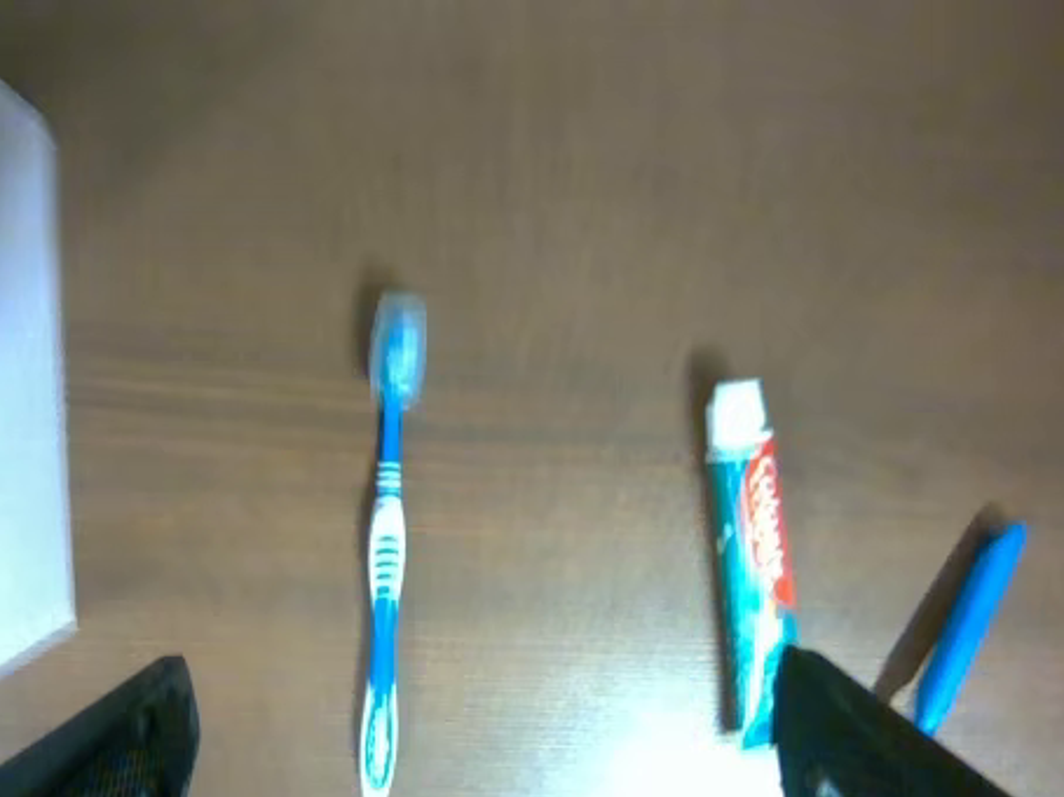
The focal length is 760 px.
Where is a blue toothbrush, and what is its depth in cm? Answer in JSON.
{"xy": [399, 338], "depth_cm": 29.4}
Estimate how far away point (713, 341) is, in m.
0.309
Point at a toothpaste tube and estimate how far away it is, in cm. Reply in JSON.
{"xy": [741, 444], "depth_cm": 28.9}
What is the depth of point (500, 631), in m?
0.301
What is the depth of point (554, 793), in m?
0.302
